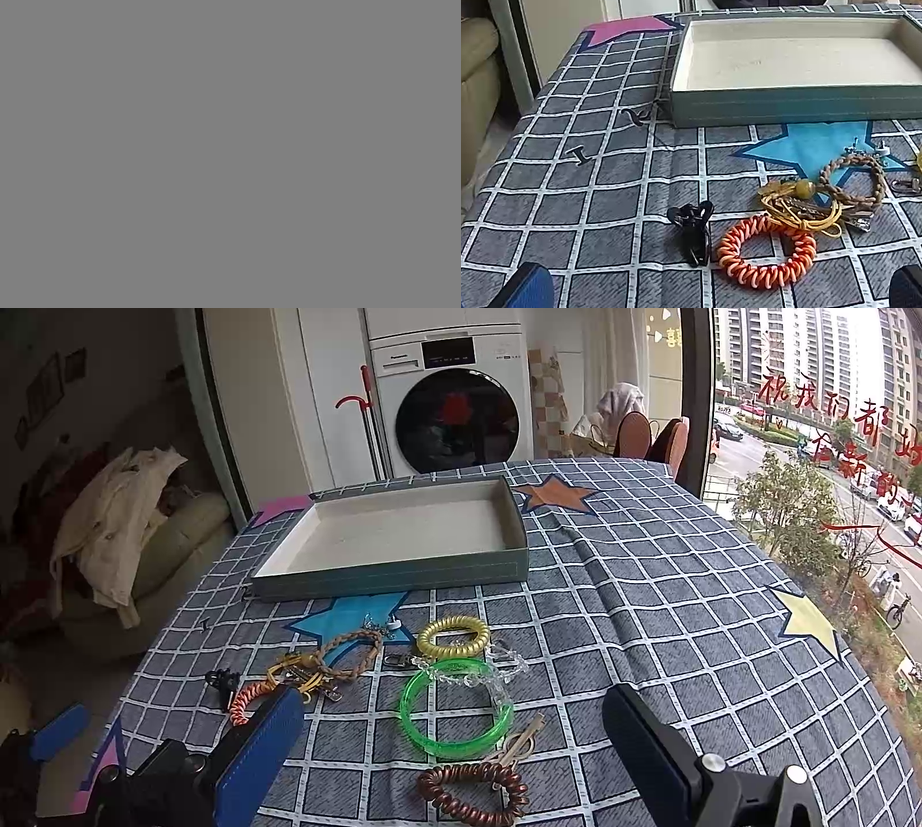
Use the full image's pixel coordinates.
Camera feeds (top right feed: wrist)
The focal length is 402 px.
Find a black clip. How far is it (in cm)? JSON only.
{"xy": [691, 226], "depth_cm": 22.9}
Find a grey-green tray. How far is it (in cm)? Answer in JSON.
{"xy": [818, 102], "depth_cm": 32.7}
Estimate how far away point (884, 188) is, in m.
0.257
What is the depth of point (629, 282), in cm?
21.9
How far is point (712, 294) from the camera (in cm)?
20.8
